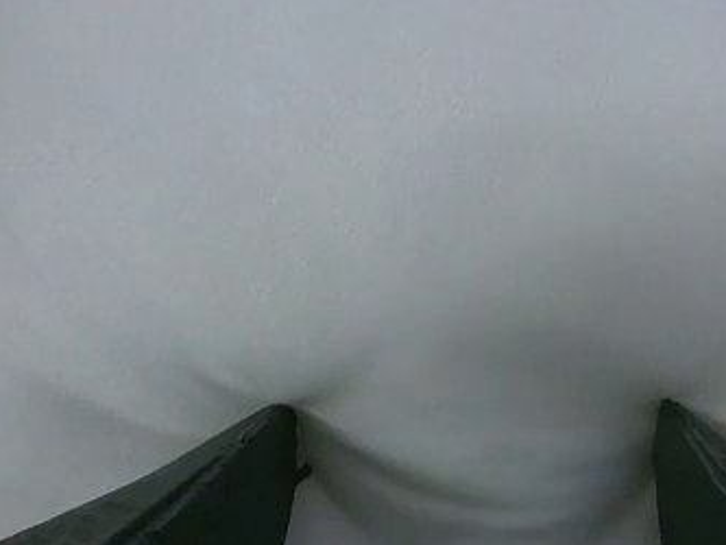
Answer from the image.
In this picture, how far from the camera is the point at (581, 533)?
Approx. 13.8 cm.

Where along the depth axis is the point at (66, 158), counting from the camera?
Approx. 16.5 cm.

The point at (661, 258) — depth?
Approx. 12.6 cm.

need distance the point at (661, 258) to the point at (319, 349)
Approx. 5.7 cm.

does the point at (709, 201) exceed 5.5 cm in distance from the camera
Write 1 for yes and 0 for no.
1

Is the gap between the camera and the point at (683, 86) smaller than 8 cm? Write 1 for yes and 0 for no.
0

